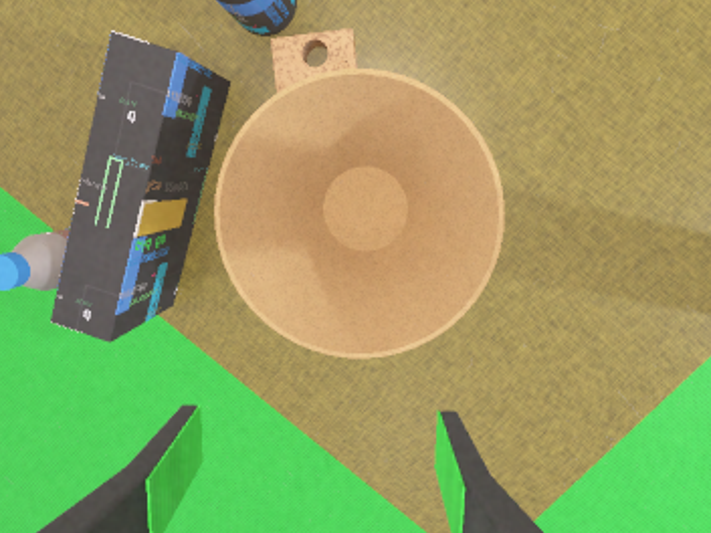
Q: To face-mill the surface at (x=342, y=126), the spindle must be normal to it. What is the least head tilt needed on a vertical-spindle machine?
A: 60 deg
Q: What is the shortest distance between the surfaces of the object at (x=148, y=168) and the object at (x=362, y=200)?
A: 0.058 m
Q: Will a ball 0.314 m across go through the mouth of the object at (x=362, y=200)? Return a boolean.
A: False
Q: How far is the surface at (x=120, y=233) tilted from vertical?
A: 90 deg
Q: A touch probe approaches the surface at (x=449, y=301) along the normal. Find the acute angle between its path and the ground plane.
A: 27 deg
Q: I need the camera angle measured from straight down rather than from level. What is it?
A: 12 deg
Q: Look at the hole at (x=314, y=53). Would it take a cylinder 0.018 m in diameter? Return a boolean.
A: True
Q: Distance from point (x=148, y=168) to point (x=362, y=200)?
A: 0.207 m
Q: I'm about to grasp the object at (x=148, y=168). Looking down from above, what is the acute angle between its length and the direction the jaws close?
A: 74 deg
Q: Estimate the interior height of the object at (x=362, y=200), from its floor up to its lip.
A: 0.119 m
